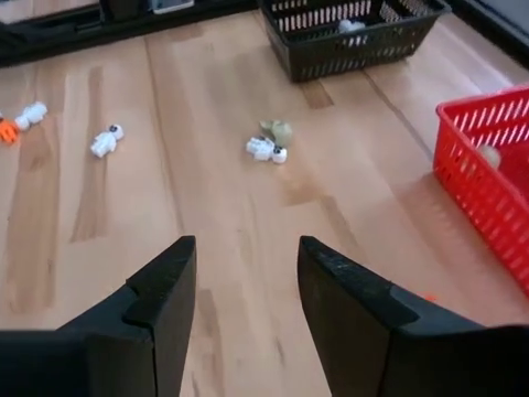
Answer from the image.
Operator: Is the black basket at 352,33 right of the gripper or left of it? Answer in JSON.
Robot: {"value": "right"}
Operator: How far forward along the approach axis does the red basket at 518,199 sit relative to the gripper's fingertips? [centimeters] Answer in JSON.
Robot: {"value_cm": 9}
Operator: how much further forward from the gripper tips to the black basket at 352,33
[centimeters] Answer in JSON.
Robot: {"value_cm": 26}
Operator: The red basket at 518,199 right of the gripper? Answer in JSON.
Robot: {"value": true}
